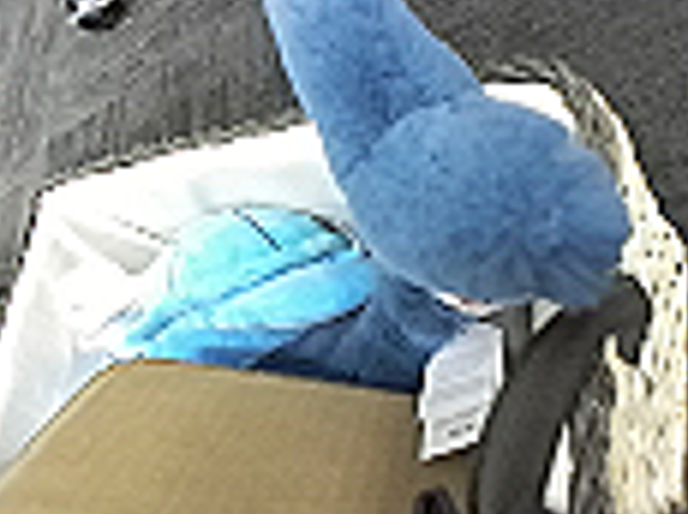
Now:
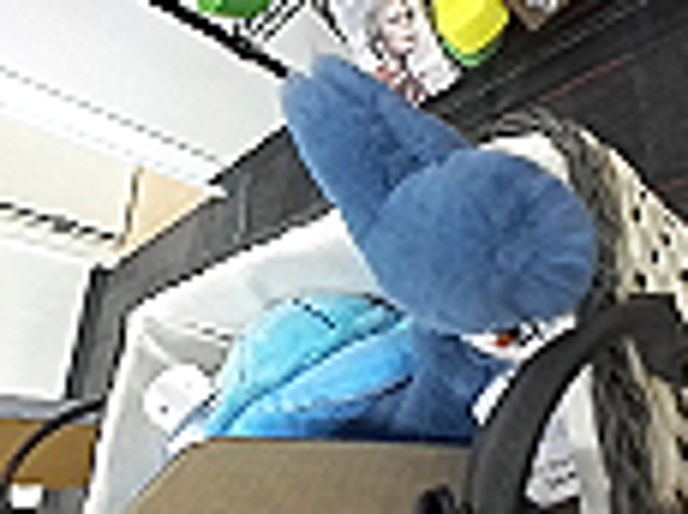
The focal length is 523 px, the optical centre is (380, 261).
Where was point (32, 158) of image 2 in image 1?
out of view
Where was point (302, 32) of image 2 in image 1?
out of view
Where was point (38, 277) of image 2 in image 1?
out of view
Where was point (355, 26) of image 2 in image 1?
out of view
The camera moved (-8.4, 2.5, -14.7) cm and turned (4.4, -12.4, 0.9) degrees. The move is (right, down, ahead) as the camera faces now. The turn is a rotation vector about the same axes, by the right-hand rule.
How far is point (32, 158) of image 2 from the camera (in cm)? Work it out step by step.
In image 1: out of view, so can't triangulate
Depth ≈ 289.4 cm
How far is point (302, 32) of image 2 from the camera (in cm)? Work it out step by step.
In image 1: out of view, so can't triangulate
Depth ≈ 135.1 cm
